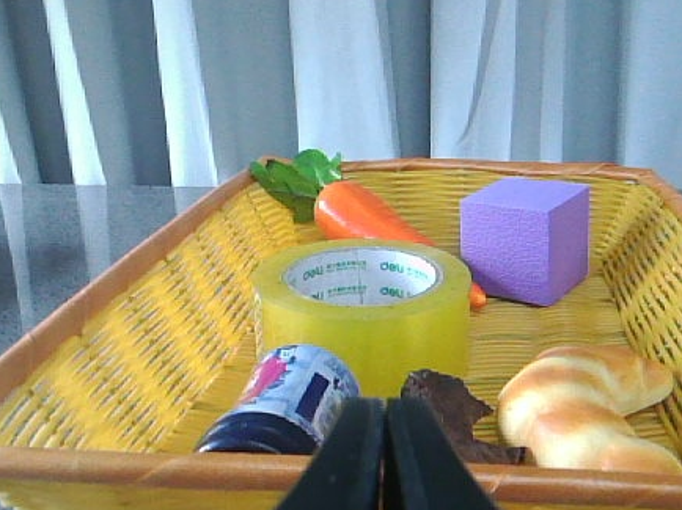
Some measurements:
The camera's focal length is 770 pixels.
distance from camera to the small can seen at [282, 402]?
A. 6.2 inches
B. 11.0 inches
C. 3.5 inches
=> B. 11.0 inches
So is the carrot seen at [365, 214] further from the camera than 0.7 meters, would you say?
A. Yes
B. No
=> B. No
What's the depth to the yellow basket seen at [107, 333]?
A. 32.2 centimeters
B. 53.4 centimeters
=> A. 32.2 centimeters
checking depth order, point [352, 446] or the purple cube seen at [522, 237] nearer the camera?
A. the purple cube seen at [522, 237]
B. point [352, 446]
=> B. point [352, 446]
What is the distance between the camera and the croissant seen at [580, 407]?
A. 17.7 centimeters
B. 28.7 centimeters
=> B. 28.7 centimeters
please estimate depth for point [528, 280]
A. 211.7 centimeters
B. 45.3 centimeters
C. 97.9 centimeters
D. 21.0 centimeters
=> B. 45.3 centimeters
